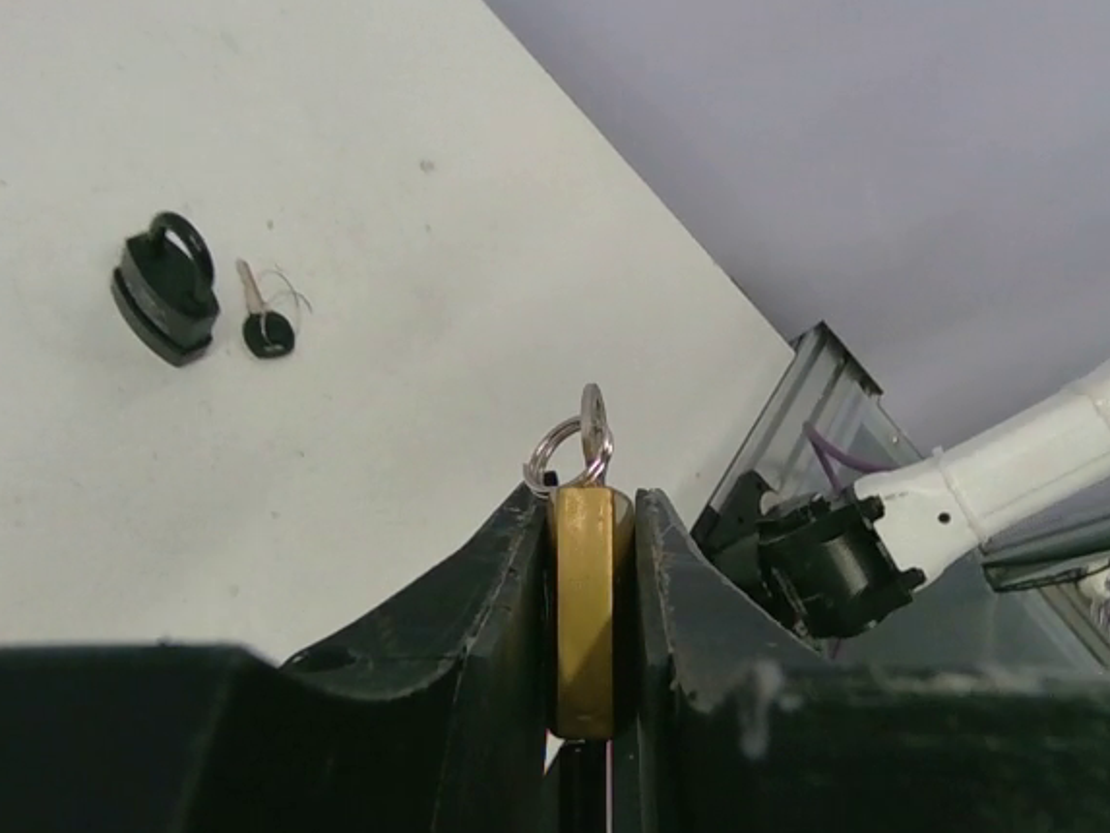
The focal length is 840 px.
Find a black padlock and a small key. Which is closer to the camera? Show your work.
Black padlock: pixel (165, 270), depth ≈ 40.2 cm
Small key: pixel (268, 332), depth ≈ 46.9 cm
Comparison: 40.2 < 46.9
Closer to the camera: black padlock
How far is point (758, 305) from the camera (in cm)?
81.2
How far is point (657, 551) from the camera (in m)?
0.11
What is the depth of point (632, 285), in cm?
67.3
